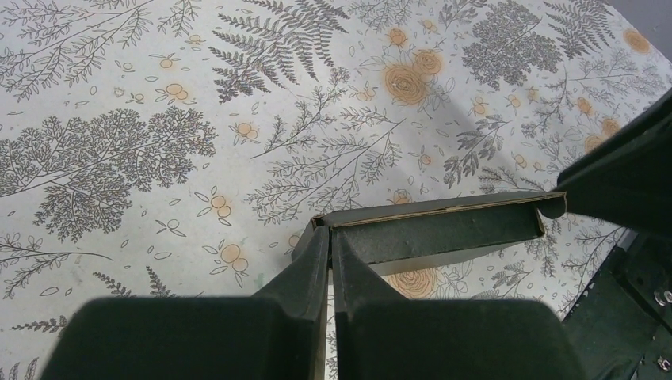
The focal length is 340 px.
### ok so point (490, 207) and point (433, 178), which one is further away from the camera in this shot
Point (433, 178).

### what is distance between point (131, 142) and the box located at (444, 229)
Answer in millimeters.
210 millimeters.

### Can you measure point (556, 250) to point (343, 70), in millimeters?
242 millimeters.

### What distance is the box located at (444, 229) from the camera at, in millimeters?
164 millimeters.

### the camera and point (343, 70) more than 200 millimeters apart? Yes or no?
Yes.

